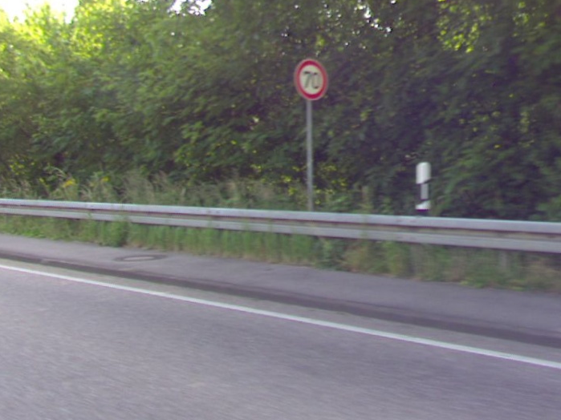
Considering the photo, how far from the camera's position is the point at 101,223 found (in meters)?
15.4

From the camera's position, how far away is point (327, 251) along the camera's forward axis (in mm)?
10440

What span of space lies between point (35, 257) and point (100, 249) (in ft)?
3.80

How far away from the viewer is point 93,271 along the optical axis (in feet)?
38.6

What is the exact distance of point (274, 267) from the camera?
10.8 meters

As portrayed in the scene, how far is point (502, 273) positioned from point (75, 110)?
12724mm

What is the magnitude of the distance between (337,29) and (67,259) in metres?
6.46

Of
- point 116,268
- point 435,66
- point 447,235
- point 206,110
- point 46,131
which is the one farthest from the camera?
point 46,131

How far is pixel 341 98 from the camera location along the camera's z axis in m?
13.1

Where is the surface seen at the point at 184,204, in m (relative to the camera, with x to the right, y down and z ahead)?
(-1.66, -0.11, 14.81)

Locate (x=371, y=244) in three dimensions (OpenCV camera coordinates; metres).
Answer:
(1.16, 0.43, 10.06)

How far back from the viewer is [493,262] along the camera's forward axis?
27.9ft

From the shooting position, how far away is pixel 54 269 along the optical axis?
41.5 feet

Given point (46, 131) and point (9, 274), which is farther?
point (46, 131)

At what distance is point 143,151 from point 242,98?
12.3 feet

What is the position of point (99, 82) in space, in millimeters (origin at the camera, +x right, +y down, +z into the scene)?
(-4187, -2961, 19678)

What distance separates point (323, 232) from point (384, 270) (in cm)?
126

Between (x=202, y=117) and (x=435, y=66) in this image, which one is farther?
(x=202, y=117)

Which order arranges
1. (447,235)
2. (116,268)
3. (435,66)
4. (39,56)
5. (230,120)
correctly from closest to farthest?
(447,235)
(435,66)
(116,268)
(230,120)
(39,56)

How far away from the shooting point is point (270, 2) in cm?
1462

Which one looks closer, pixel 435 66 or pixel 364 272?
pixel 364 272

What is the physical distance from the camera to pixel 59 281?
11237 millimetres

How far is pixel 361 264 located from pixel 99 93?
9.99 m
